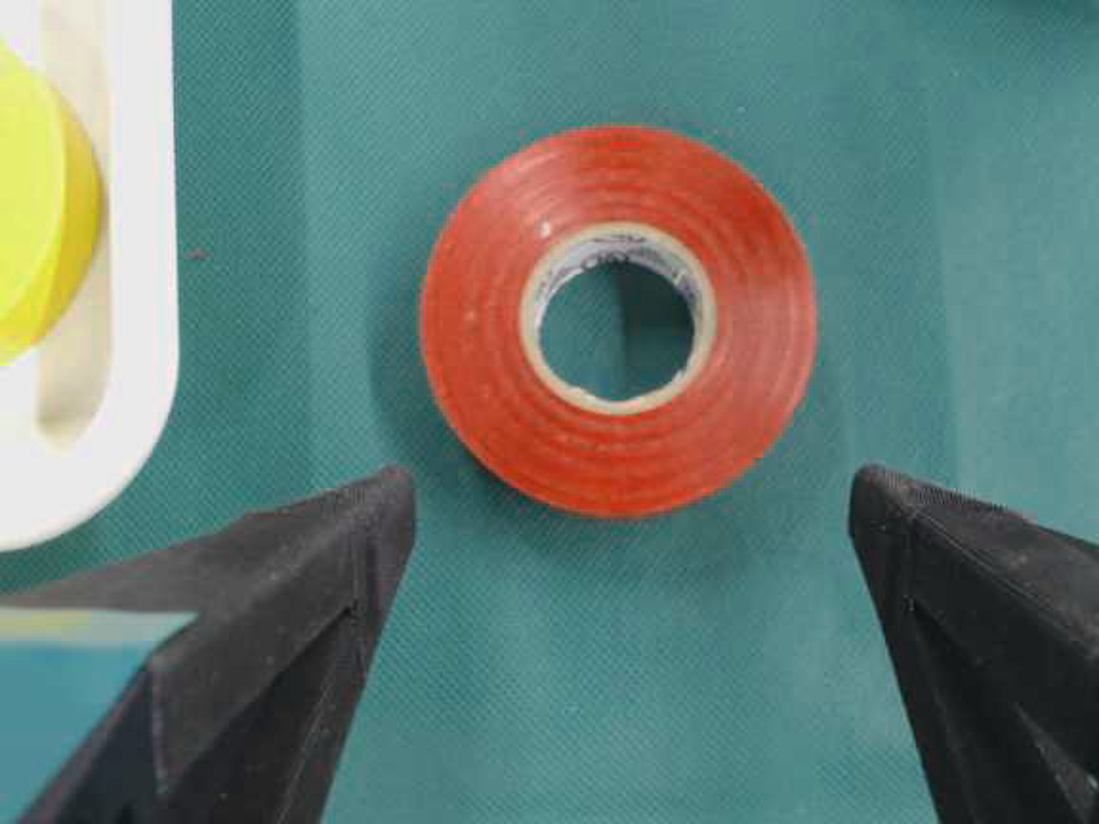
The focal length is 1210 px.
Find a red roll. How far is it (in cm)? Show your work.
Location: (756, 365)
Edges: (420, 322), (815, 322)
Apparent size = 815 - 420 = 395 px
Real size ~ 7.4 cm
Depth = focal length * real size / apparent size = 1210 * 7.4 / 395 = 22.7 cm
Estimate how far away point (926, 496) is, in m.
0.140
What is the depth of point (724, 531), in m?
0.239
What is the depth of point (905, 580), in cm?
13.8
